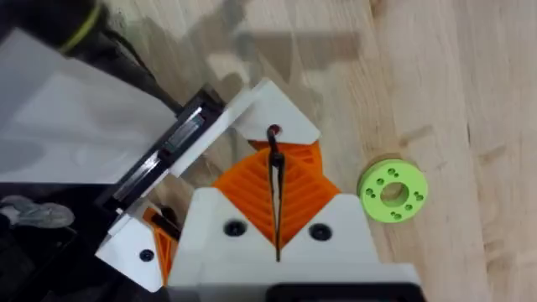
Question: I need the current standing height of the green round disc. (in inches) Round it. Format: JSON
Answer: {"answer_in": 1}

